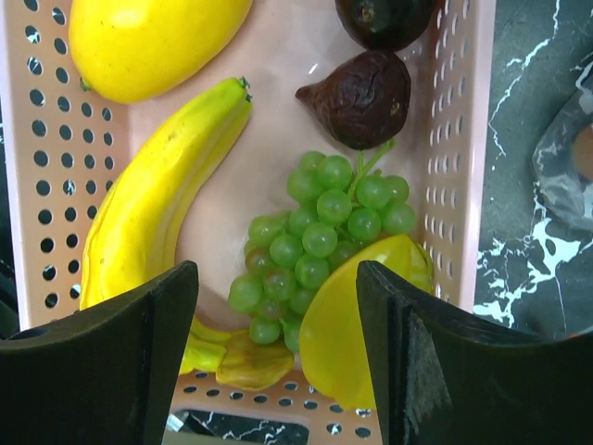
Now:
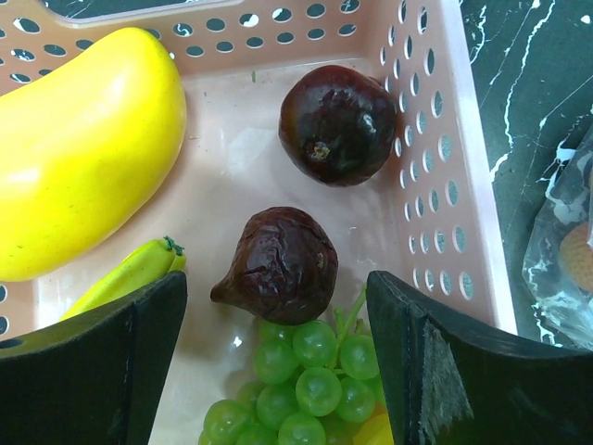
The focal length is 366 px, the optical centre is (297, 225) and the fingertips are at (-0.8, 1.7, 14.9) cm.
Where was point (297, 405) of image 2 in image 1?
[318, 217]
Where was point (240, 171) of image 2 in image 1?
[298, 33]
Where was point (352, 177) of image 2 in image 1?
[392, 43]
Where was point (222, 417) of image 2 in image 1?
[263, 225]
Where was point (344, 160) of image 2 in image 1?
[386, 24]
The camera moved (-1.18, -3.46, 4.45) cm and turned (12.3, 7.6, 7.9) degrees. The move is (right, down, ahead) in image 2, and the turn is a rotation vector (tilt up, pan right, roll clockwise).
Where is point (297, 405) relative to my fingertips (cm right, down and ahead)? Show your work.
Same point in image 1: (318, 217)
Lens distortion: small
With the camera's turn undone = (318, 217) rotated by (-12.3, -7.6, -7.9) degrees = (273, 297)
Disparity in y = 297 − 405 = -108 px
Pixels from centre = 297 − 225 = 72 px
Depth = (focal length × move down − pixels from centre × move ahead) ÷ disparity = (366 × (-3.46) − 72 × 4.45) ÷ (-108) = (-1266.36 − 320.4) ÷ (-108) = -1586.76 ÷ (-108) = 14.7 cm
Right of the camera = (x − centre x) × depth ÷ focal length = (297 − 297) × 14.7 ÷ 366 = 0.0 cm
Down from the camera = (y − centre y) × depth ÷ focal length = (405 − 225) × 14.7 ÷ 366 = 7.2 cm
Offset = (right, down, depth) − fingertips = (0.0, 7.2, 14.7) − (-0.8, 1.7, 14.9) = (0.8, 5.5, -0.2) cm
Would closing now pinch that exact spot? no
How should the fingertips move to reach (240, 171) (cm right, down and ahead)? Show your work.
Same point in image 1: (298, 33)
Lens distortion: small
With the camera's turn undone = (298, 33) rotated by (-12.3, -7.6, -7.9) degrees = (232, 127)
Disparity in y = 127 − 171 = -44 px
Pixels from centre = 127 − 225 = -98 px
Depth = (focal length × move down − pixels from centre × move ahead) ÷ disparity = (366 × (-3.46) − (-98) × 4.45) ÷ (-44) = (-1266.36 − (-436.1)) ÷ (-44) = -830.26 ÷ (-44) = 18.9 cm
Right of the camera = (x − centre x) × depth ÷ focal length = (240 − 297) × 18.9 ÷ 366 = -2.9 cm
Down from the camera = (y − centre y) × depth ÷ focal length = (171 − 225) × 18.9 ÷ 366 = -2.8 cm
Offset = (right, down, depth) − fingertips = (-2.9, -2.8, 18.9) − (-0.8, 1.7, 14.9) = (-2.1, -4.5, 4.0) cm
Would closing now pinch that exact spot? no
